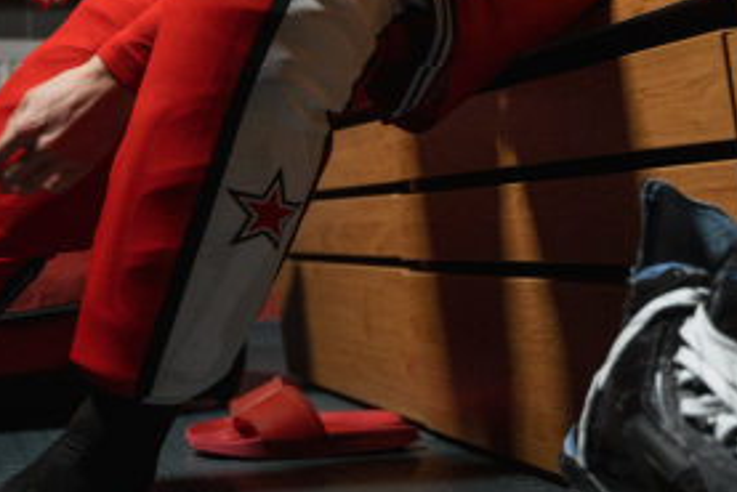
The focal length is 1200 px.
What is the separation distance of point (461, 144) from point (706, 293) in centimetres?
57

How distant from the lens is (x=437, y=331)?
4.16ft

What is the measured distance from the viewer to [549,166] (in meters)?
1.04

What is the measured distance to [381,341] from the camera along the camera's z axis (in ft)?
4.71

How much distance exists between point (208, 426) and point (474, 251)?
1.24 feet

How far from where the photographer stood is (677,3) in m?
0.81

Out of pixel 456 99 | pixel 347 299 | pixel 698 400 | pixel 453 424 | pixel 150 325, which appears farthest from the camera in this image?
pixel 347 299

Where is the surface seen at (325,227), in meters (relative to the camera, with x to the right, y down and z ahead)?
(-0.06, -0.03, 1.59)

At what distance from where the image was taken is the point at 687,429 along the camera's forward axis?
0.59 metres

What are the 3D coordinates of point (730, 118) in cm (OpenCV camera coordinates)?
(23, -8, 78)

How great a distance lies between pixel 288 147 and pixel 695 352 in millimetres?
280

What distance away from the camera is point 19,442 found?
1.33 m

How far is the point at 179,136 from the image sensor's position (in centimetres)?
71

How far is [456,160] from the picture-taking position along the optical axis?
3.92 feet

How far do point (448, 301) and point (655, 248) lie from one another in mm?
564

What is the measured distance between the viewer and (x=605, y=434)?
63 cm

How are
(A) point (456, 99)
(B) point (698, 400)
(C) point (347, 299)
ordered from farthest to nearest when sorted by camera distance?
(C) point (347, 299) > (A) point (456, 99) > (B) point (698, 400)

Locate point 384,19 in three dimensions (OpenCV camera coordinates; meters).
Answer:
(0.01, -0.15, 0.78)

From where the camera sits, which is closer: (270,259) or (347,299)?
(270,259)

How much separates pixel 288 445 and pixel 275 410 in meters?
0.04

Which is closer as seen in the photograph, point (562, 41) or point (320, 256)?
point (562, 41)

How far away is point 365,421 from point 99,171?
495mm

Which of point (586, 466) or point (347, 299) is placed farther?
point (347, 299)
